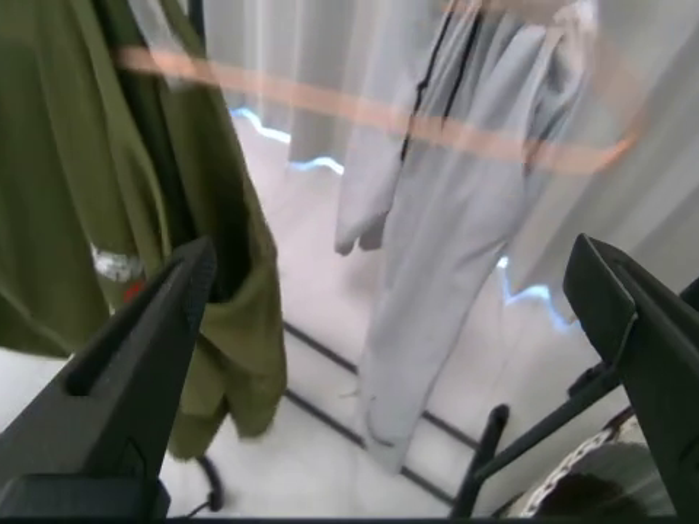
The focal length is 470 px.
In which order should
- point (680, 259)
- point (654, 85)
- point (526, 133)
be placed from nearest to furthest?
point (526, 133), point (654, 85), point (680, 259)

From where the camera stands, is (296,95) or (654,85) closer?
(654,85)

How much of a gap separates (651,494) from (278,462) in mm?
748

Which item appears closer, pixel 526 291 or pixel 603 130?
pixel 603 130

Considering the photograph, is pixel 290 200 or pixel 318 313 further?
pixel 290 200

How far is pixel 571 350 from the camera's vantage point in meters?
1.336

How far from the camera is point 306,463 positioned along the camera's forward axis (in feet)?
3.383

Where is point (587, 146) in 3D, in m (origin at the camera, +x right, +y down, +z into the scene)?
(0.537, -0.261, 1.049)

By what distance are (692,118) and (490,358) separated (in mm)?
717

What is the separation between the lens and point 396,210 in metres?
0.632

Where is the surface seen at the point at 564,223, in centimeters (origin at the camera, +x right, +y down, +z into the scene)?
(53.9, -9.7, 117.2)

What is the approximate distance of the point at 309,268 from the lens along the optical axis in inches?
54.56

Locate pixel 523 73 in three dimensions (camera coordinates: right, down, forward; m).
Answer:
(0.119, -0.129, 0.320)

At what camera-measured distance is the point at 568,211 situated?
1145 millimetres

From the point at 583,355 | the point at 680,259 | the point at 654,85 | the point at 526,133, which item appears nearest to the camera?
the point at 526,133

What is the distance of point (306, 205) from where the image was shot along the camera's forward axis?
5.078 feet

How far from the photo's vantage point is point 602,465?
2.912 ft

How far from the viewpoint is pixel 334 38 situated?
1.323 m

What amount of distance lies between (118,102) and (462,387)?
1128mm

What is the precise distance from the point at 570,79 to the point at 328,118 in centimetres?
129.2

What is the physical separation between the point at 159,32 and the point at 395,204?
44.7cm

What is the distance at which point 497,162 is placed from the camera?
35.3 centimetres

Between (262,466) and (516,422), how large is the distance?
62.1cm
